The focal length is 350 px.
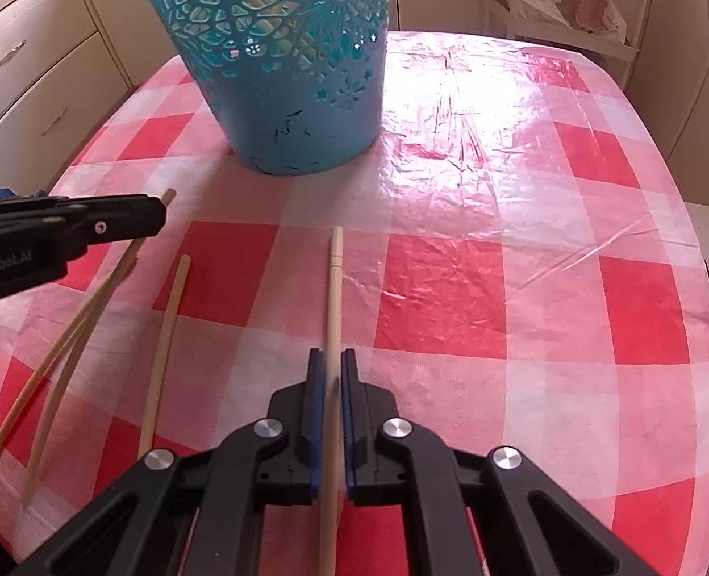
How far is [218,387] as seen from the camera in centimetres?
13.2

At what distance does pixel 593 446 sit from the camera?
104 millimetres

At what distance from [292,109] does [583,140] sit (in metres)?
0.191

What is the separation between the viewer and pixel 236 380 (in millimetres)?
134

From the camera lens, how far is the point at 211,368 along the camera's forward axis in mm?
137

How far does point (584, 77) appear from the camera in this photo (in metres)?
0.223

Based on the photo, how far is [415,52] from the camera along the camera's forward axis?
0.254m

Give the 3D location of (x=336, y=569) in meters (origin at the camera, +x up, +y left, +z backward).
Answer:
(-0.101, 0.005, -0.095)

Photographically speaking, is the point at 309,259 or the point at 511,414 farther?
the point at 309,259

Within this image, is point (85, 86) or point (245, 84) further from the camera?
point (85, 86)

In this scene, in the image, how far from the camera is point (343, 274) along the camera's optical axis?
0.155 metres

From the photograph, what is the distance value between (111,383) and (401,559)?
0.484 feet

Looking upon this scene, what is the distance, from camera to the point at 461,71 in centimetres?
23.2

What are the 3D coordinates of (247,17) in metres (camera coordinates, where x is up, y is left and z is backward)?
(0.104, 0.040, -0.100)

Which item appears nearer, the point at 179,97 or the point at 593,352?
the point at 593,352

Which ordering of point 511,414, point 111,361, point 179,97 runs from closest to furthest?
point 511,414, point 111,361, point 179,97

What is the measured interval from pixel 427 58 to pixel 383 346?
0.819 feet

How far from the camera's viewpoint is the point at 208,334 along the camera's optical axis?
14.5 cm

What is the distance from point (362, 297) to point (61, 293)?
186 millimetres

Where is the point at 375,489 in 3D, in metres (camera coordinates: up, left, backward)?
(-0.044, -0.005, -0.068)

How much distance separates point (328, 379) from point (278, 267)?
60 millimetres

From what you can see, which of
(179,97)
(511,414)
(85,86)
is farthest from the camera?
(85,86)

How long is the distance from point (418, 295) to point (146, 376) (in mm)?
128
